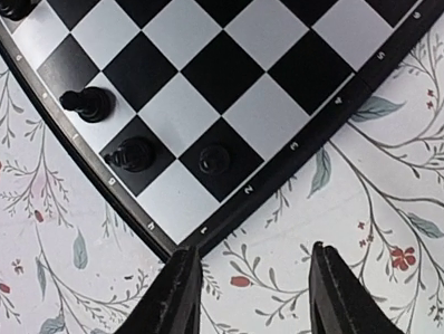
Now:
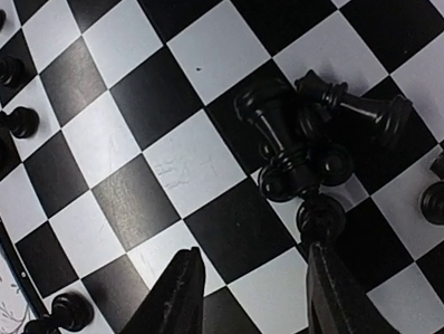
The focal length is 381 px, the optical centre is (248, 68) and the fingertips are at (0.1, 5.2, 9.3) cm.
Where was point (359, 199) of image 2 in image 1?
out of view
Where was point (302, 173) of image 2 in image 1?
out of view
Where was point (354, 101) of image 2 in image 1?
out of view
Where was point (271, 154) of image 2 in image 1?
out of view
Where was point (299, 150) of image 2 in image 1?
out of view
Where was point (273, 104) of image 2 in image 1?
out of view
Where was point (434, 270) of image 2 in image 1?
out of view
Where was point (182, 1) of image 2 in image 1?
out of view
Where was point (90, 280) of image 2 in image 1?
[110, 69]
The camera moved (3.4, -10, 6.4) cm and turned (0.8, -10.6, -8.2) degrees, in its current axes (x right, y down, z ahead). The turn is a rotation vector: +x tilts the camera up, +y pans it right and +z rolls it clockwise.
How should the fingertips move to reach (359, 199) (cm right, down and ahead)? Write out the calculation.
Same point in image 1: out of view, so can't triangulate
Depth by eye ≈ 12.7 cm
Right of the camera ≈ 4.0 cm
Down from the camera ≈ 4.7 cm
From the fingertips = (right, down, depth) − fingertips = (4.0, 4.7, 12.7) − (0.1, 5.2, 9.3) = (3.9, -0.5, 3.4) cm
Between the fingers? no
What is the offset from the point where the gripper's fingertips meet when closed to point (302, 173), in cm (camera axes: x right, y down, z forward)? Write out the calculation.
Same point in image 1: out of view, so can't triangulate
Depth by eye ≈ 11.5 cm
Right of the camera = (x − centre x) × depth ÷ focal length = (302 − 248) × 11.5 ÷ 381 = 1.6 cm
Down from the camera = (y − centre y) × depth ÷ focal length = (173 − 68) × 11.5 ÷ 381 = 3.2 cm
From the fingertips = (right, down, depth) − fingertips = (1.6, 3.2, 11.5) − (0.1, 5.2, 9.3) = (1.5, -2.0, 2.2) cm
Between the fingers? no
